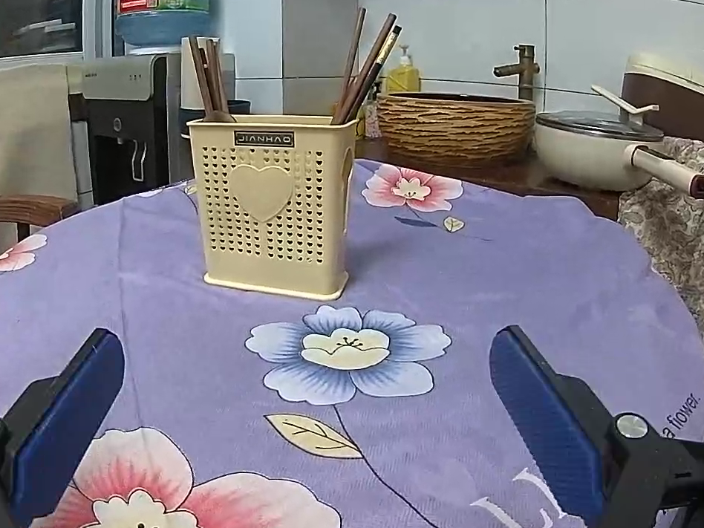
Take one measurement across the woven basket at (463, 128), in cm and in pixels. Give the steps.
Physical size ≈ 13.7 cm
Edge pixels: (451, 161), (456, 95)
Size in the image = √((456 − 451)² + (161 − 95)²) = 66 px
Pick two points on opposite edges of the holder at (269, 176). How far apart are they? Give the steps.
Physical size ≈ 13.4 cm
Edge pixels: (198, 201), (346, 209)
Size in the image = √((346 − 198)² + (209 − 201)²) = 148 px
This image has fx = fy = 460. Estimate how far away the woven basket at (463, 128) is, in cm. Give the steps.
Depth = focal length × physical size ÷ size in the image = 460 × 13.7 ÷ 66 = 95.5 cm
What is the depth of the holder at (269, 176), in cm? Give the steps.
Depth = focal length × physical size ÷ size in the image = 460 × 13.4 ÷ 148 = 41.6 cm
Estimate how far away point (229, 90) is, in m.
1.207
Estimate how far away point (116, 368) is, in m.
0.102
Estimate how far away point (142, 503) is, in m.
0.181
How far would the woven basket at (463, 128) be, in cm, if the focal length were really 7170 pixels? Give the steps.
Depth = focal length × physical size ÷ size in the image = 7170 × 13.7 ÷ 66 = 1488.3 cm
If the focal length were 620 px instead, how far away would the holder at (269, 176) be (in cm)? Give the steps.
Depth = focal length × physical size ÷ size in the image = 620 × 13.4 ÷ 148 = 56.1 cm
